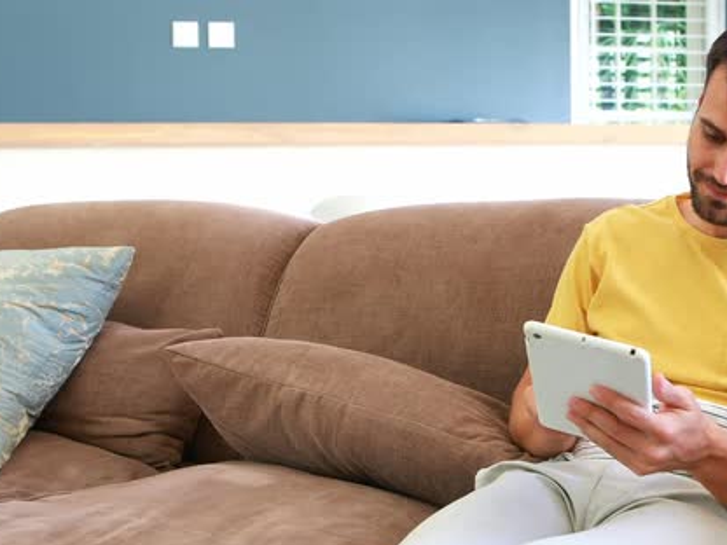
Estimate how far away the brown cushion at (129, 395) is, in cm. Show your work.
Opposite edges: (63, 385), (196, 430)
True span ≈ 25.5 cm
Span in pixels = sqrt((196 - 63)^2 + (430 - 385)^2) = 140 px
Focal length ≈ 1200 px
Depth = focal length * true span / span in pixels = 1200 * 25.5 / 140 = 218.6 cm
